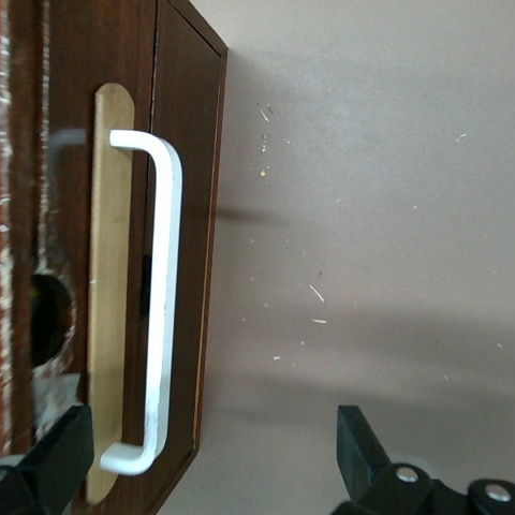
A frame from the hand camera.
What's the spacing between the jaw tips and the handle?
A: 11.4 cm
B: 5.8 cm
B
